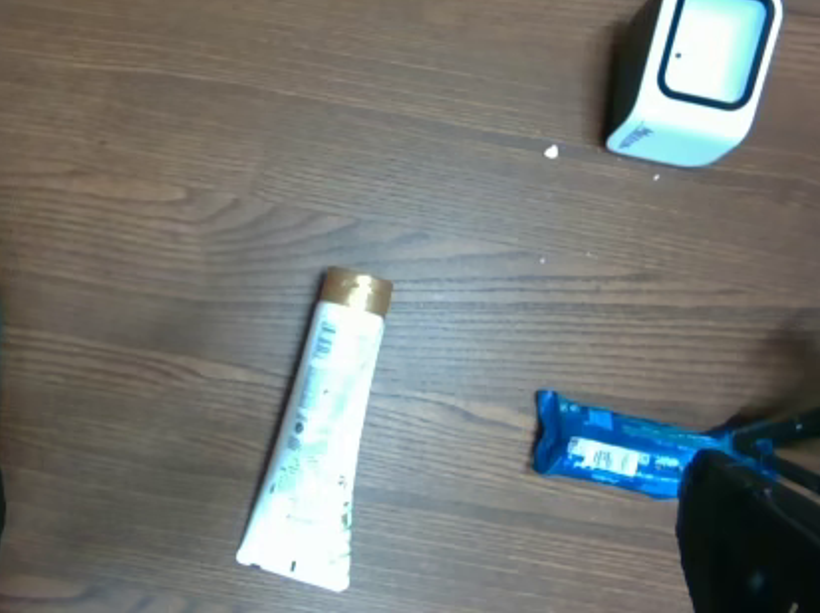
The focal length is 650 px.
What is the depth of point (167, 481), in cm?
45.3
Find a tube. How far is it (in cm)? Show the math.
Location: (294, 544)
Edge pixels: (290, 575), (379, 281)
Size in the image = √((379 - 290)² + (575 - 281)²) = 307 px
Real size ≈ 20.9 cm
Depth = focal length · real size / size in the image = 650 · 20.9 / 307 = 44.3 cm
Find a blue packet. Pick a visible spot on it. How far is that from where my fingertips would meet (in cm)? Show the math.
Where the fingertips would meet: at (324, 486), depth ≈ 9.5 cm
Blue packet: at (608, 447), depth ≈ 45.1 cm
Ahead = object depth - fingertip depth = 45.1 - 9.5 = 35.6 cm
Right of the fingertips ≈ 19.6 cm
Down from the fingertips ≈ 9.9 cm
Total distance = √(ahead² + right² + down²) = √(35.6² + 19.6² + 9.9²) = 41.8 cm
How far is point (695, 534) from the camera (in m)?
0.08
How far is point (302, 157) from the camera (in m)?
0.50
